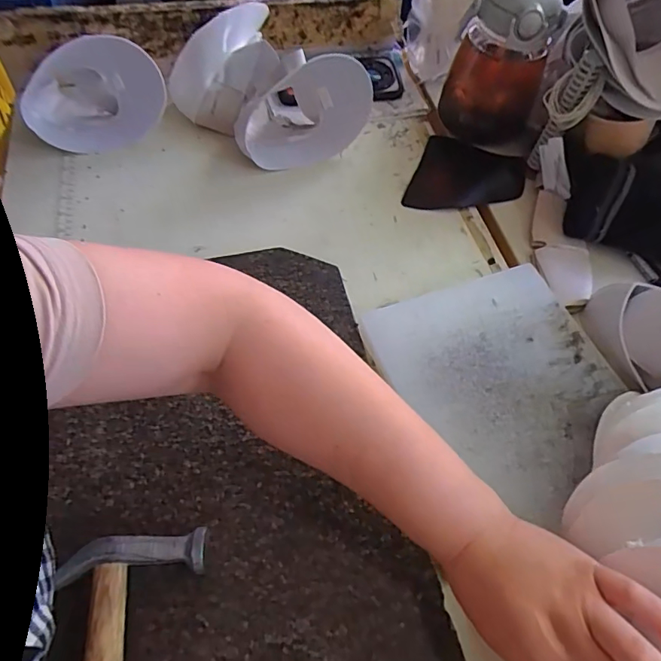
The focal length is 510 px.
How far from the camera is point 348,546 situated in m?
0.37

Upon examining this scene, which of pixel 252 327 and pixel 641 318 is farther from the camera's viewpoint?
pixel 641 318

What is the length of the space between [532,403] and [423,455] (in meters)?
0.18

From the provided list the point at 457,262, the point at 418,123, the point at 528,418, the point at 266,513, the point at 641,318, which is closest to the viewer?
the point at 266,513

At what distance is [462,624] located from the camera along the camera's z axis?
0.36 m

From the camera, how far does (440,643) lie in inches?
13.50

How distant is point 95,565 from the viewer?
1.093 feet

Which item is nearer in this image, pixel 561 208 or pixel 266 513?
pixel 266 513

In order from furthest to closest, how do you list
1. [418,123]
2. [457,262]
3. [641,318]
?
[418,123] → [457,262] → [641,318]

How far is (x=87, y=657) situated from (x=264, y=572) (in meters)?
0.12

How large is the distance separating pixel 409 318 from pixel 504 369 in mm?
96

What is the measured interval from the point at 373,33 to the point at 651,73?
14.19 inches

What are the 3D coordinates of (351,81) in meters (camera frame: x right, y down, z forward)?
(0.023, -0.277, 0.568)

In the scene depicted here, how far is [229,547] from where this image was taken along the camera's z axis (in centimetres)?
36.8

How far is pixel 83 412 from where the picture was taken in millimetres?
410

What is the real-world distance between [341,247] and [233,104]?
213mm

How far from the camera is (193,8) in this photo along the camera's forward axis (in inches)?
23.56

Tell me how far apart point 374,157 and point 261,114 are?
0.15 m

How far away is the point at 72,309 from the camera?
0.24 meters

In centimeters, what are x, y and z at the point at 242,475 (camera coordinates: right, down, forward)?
(-6.9, 11.2, 39.5)

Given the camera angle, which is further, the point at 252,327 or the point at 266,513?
the point at 266,513

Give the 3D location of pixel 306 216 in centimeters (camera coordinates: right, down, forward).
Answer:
(-2.7, -12.8, 57.3)

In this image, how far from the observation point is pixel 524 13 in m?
0.52
